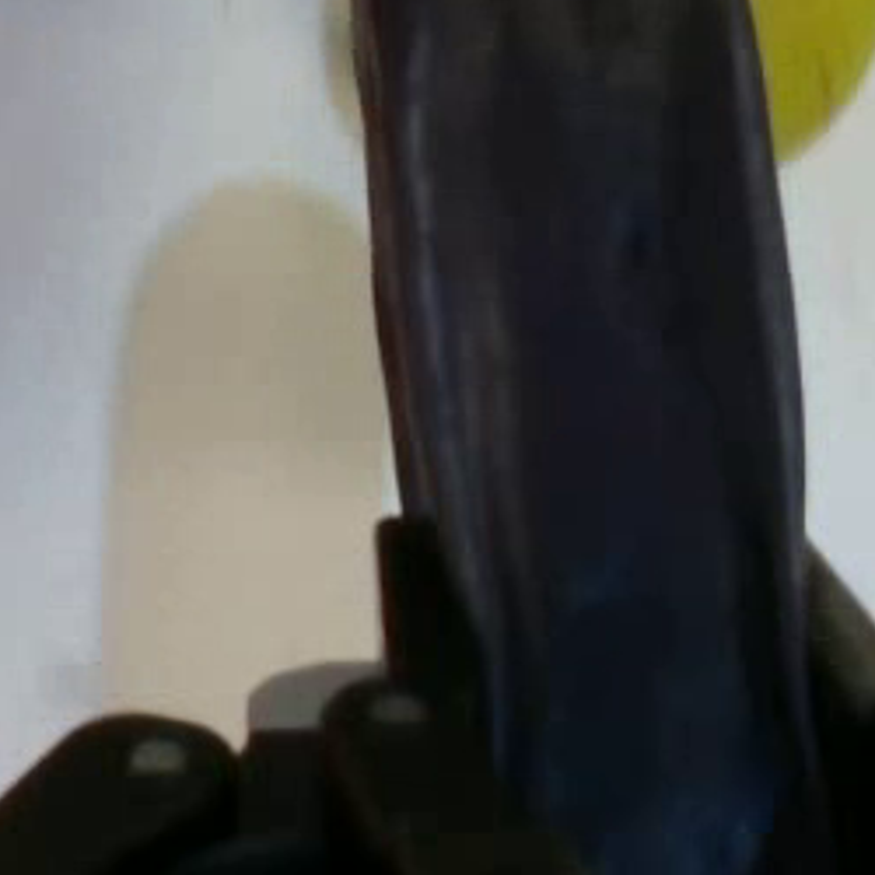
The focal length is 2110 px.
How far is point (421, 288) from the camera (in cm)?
16.9
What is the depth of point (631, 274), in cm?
16.6
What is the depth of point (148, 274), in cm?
34.5
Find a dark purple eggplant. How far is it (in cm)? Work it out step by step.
Pixel: (575, 204)
Opposite edges: (387, 376), (791, 333)
Apparent span = sqrt((791 - 387)^2 + (376 - 333)^2) = 406 px
Physical span ≈ 3.2 cm
Depth = focal length * physical span / apparent span = 2110 * 3.2 / 406 = 16.6 cm
